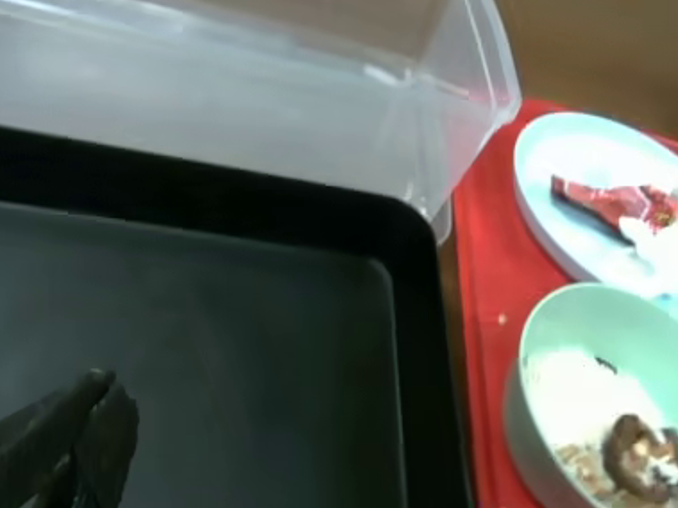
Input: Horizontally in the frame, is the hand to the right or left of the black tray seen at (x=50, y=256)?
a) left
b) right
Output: b)
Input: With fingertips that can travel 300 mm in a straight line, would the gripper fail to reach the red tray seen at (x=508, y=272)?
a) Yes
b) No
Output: b)
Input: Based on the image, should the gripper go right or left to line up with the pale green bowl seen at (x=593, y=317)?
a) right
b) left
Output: a)
